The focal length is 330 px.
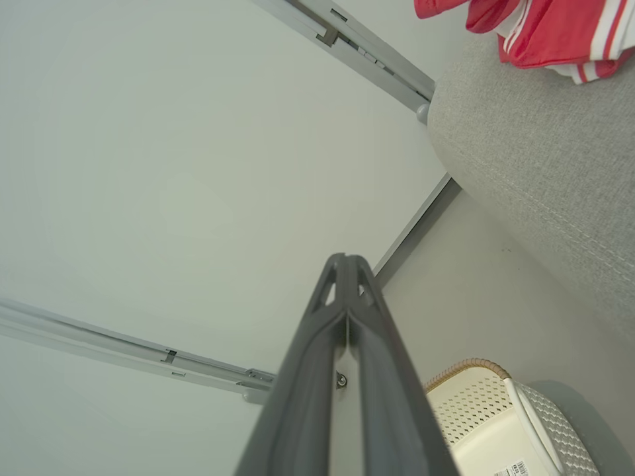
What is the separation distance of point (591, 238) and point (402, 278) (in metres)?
0.750

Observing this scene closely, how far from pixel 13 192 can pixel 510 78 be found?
1.003 m

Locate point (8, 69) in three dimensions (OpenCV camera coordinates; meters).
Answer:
(-0.610, -0.335, 0.636)

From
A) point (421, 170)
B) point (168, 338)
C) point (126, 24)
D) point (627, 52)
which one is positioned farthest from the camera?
point (168, 338)

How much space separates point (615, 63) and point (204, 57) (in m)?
0.676

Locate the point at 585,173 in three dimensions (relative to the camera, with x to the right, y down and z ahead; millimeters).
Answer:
(172, -42, 195)

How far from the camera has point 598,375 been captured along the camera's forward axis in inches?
16.27

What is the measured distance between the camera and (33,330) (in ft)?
2.823

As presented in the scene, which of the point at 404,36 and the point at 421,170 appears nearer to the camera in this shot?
the point at 404,36

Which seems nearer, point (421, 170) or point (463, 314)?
point (463, 314)

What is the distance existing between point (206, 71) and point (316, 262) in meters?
0.528

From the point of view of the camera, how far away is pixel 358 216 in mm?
853

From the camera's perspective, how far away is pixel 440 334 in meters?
0.709

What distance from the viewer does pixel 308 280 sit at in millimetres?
942

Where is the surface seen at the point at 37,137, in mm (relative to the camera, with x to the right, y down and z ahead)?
(-603, -216, 705)

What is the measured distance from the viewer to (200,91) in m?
0.686

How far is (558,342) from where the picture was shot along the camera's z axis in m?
0.479

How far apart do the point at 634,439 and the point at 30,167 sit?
1.170 meters

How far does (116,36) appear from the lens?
62.5 cm

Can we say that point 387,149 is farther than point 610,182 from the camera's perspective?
Yes

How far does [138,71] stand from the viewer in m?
0.659

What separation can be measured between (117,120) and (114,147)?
0.060 m

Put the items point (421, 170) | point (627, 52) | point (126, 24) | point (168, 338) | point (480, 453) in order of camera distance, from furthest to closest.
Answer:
1. point (168, 338)
2. point (421, 170)
3. point (126, 24)
4. point (480, 453)
5. point (627, 52)
